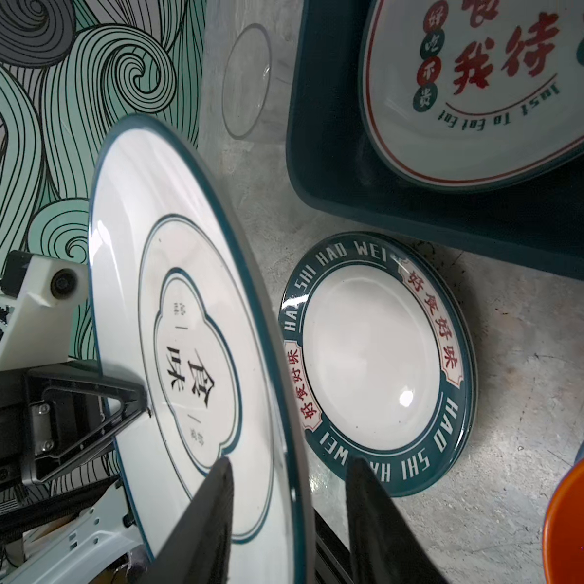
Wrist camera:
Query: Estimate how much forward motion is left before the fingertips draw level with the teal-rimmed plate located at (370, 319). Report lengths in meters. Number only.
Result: 0.181
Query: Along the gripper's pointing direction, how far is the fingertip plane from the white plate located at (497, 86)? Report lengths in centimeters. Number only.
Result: 15.9
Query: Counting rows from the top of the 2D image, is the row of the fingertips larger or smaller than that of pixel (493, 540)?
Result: smaller
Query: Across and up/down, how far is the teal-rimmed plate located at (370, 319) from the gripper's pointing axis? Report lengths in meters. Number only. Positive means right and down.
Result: (0.074, 0.064)
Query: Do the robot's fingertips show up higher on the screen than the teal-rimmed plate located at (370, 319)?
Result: no
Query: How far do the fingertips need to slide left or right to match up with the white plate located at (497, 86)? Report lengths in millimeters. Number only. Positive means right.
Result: 125
